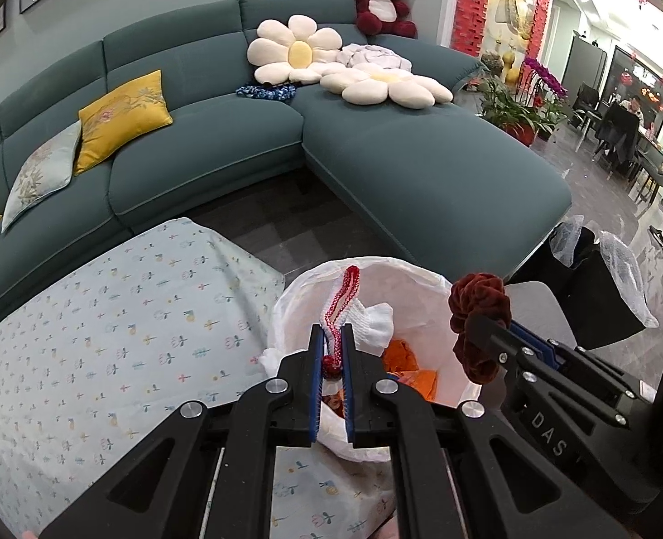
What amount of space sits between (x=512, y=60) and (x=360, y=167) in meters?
2.180

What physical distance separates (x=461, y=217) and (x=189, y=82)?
1221 mm

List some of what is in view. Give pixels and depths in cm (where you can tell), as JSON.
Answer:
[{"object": "white bag", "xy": [426, 282], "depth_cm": 36.3}, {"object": "dark red velvet scrunchie", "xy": [480, 295], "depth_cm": 15.0}, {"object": "black bin", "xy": [598, 291]}, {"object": "teal corner sofa", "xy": [376, 159], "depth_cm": 65.8}, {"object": "pale flowered cloth", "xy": [103, 327], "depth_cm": 31.3}, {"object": "red-trimmed cuff", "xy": [334, 318]}]

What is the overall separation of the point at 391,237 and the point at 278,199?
0.667m

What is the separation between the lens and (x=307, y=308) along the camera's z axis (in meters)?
0.350

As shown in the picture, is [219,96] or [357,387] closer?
[357,387]

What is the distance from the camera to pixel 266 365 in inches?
9.92

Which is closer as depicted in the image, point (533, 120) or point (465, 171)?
point (465, 171)

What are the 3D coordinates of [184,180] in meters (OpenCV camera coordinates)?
(-0.449, -0.267, 0.737)

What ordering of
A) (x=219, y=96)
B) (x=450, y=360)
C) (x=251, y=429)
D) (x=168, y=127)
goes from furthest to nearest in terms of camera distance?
(x=219, y=96), (x=168, y=127), (x=450, y=360), (x=251, y=429)

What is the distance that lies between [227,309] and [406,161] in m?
0.536

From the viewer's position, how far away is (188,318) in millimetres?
336

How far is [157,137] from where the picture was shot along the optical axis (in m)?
0.725

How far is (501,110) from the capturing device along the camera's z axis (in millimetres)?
1220

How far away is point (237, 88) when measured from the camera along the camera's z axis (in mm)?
1033

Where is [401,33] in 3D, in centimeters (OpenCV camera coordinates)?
(42.3, -142.1, 120.1)

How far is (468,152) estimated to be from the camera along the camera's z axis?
67.3cm

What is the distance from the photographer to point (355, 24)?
1.168m
